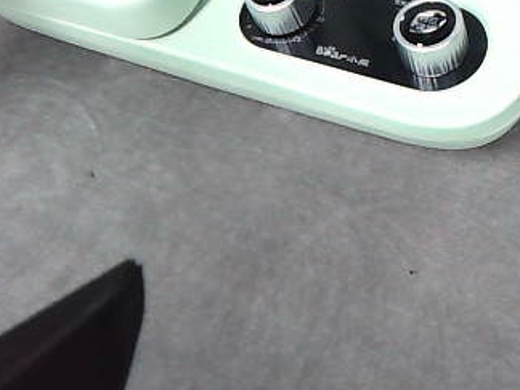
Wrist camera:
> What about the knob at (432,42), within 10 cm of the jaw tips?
no
